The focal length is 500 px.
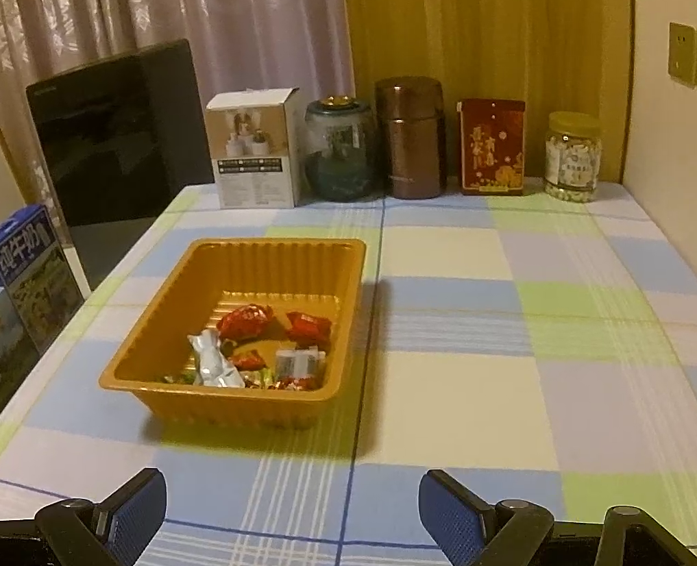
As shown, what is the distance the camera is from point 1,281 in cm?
87.5

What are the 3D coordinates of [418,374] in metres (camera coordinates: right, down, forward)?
(0.070, 0.089, 0.497)

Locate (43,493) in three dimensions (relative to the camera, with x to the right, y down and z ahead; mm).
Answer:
(-276, 185, 376)

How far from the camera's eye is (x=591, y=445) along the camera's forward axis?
0.401 metres

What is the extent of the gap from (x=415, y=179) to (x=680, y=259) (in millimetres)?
451

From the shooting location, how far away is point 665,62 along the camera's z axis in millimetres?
662

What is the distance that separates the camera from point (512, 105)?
2.513ft

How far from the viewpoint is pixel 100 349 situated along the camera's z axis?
0.558 m

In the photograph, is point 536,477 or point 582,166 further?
point 582,166

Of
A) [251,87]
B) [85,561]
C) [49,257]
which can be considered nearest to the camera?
[85,561]

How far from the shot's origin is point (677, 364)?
0.476 m

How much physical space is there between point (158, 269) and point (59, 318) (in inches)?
21.35

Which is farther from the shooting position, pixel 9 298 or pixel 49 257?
pixel 49 257

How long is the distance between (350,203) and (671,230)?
545mm

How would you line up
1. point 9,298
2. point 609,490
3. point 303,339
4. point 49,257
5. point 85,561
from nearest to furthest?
point 85,561 → point 609,490 → point 303,339 → point 9,298 → point 49,257

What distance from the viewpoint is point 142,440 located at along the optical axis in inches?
17.14

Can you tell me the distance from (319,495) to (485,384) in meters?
0.197

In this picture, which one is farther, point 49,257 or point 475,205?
point 49,257

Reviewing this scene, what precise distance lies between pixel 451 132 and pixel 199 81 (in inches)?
46.61

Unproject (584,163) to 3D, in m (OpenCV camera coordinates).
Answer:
(0.401, -0.211, 0.790)

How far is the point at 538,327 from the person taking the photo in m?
0.549

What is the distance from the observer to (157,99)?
3.280 ft

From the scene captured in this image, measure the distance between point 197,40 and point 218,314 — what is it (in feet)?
4.634
